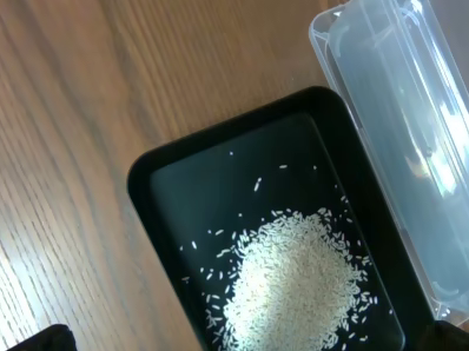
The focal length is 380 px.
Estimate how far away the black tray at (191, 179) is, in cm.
31.9
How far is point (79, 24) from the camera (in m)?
0.291
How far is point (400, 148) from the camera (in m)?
0.321
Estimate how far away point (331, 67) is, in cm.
34.7
